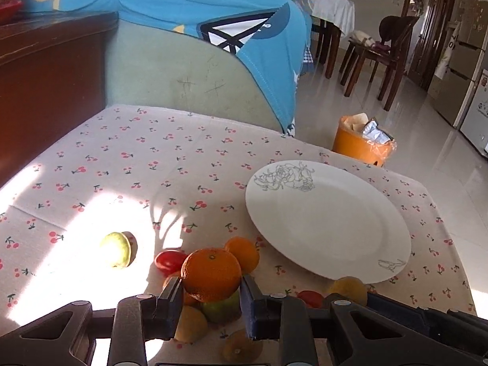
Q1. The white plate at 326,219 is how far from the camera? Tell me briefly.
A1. The camera is separated from the white plate at 326,219 by 0.326 m.

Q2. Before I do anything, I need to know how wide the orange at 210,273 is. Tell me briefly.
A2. Measured across, the orange at 210,273 comes to 0.030 m.

